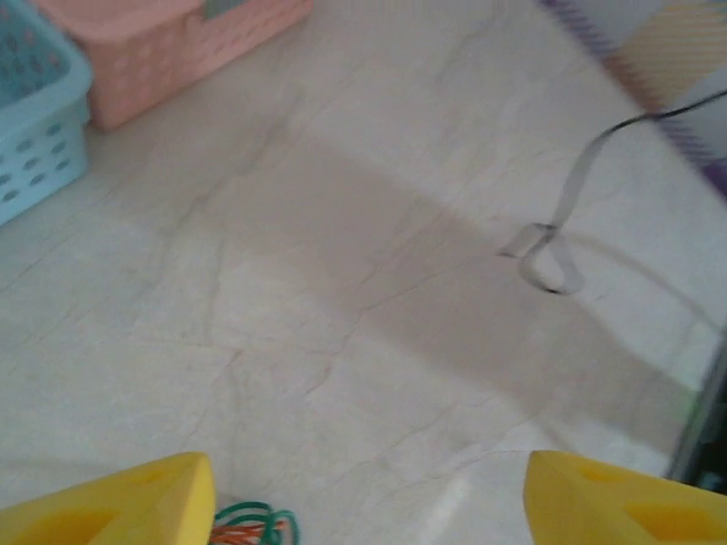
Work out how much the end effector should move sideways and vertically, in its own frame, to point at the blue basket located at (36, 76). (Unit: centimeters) left 16.2 cm / up 6.7 cm
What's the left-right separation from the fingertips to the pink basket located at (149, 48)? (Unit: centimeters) left 11.1 cm
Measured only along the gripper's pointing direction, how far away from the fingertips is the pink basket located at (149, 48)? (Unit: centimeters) 20.7 cm
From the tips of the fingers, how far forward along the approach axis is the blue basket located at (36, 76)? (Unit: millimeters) 190 mm
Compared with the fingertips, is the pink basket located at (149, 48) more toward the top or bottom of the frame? top
